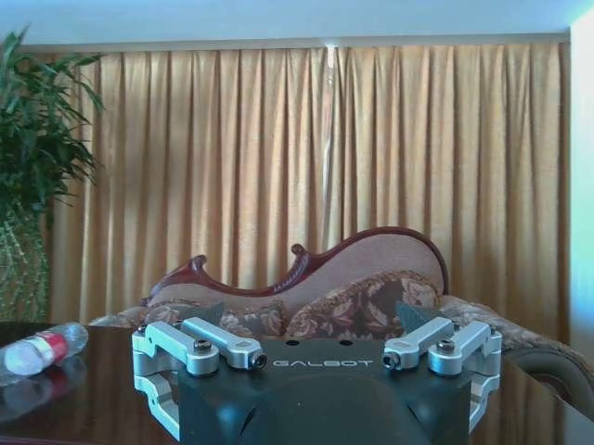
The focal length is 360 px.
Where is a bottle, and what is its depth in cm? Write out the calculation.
Position in the image: (28, 356)
Endpoints: (37, 333), (49, 365)
Apparent size = sqrt((49 - 37)^2 + (365 - 333)^2) = 34 px
True size ≈ 5.8 cm
Distance from the camera = focal length * true size / apparent size = 360 * 5.8 / 34 = 61.4 cm
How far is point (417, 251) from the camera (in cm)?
193.3
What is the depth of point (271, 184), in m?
2.581
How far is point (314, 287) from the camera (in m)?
1.965
